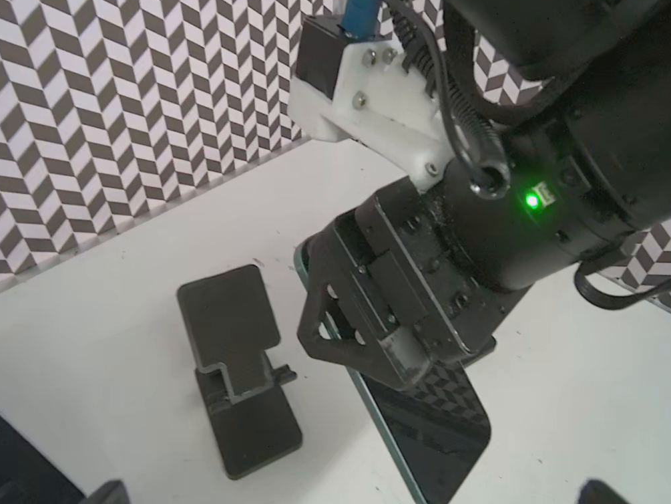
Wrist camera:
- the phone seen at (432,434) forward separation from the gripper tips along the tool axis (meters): 0.116
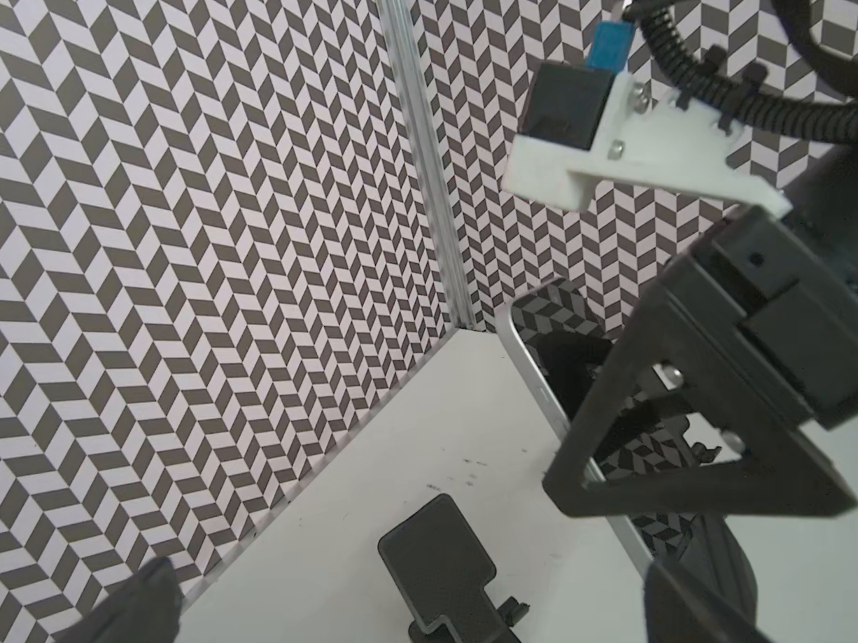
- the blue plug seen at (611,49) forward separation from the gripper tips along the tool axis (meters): 0.115
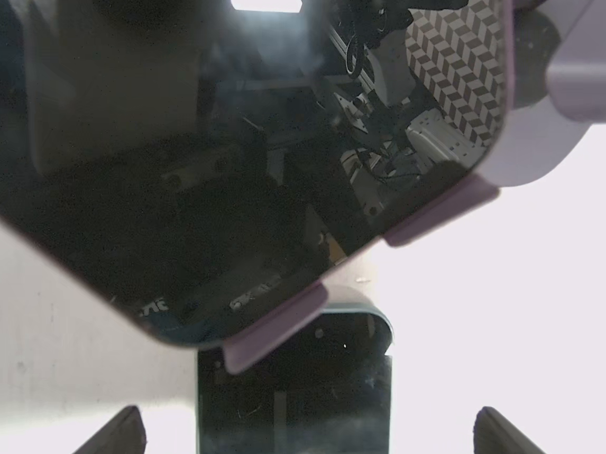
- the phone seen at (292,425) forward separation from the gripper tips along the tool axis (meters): 0.028
